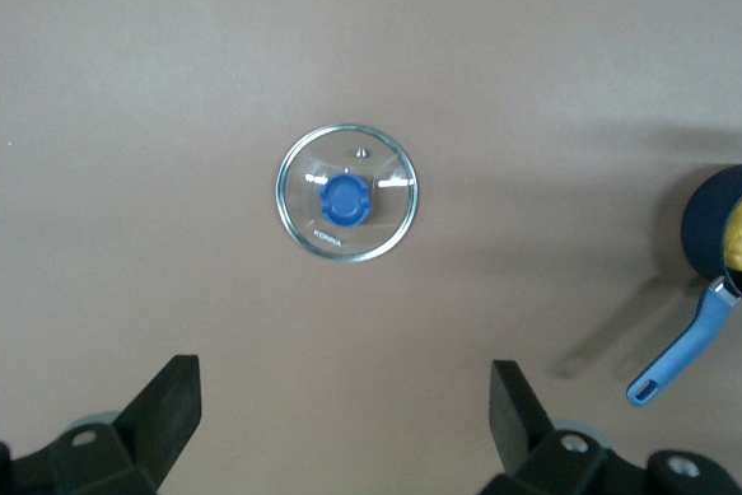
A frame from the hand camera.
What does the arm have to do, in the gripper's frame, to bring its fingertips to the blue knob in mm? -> Left by 26 millimetres, up by 34 millimetres, forward by 399 millimetres
